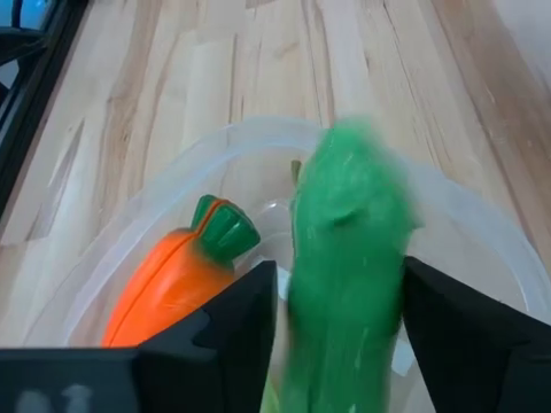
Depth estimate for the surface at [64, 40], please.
about 37.0 cm
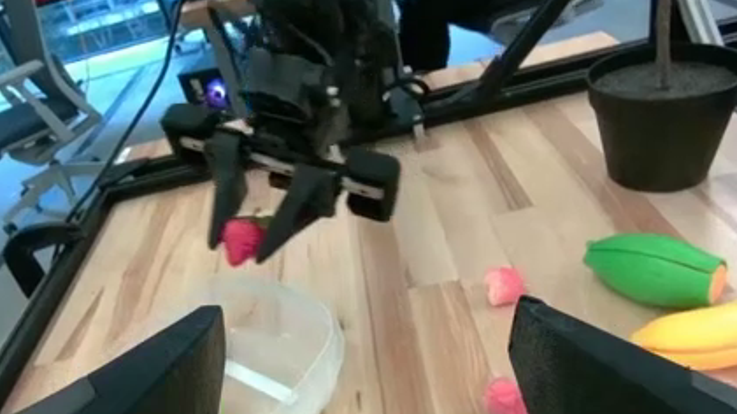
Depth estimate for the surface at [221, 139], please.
about 42.3 cm
